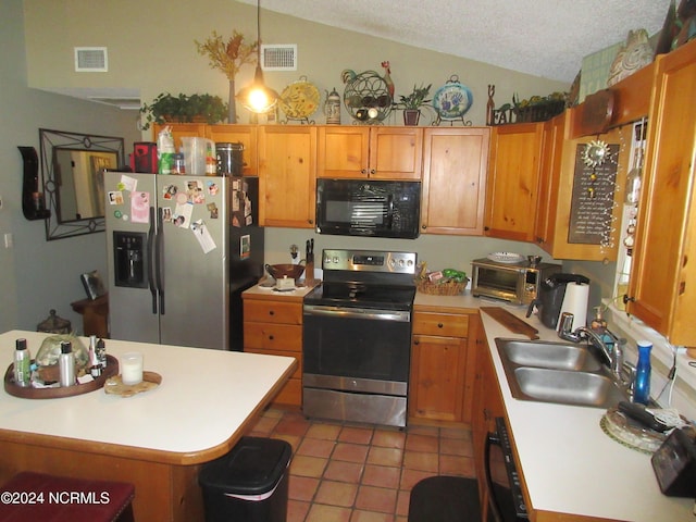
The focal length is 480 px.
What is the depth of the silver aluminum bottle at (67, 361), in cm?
172.4
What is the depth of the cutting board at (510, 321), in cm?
278.7
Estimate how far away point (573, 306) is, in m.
2.527
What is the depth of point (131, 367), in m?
1.789
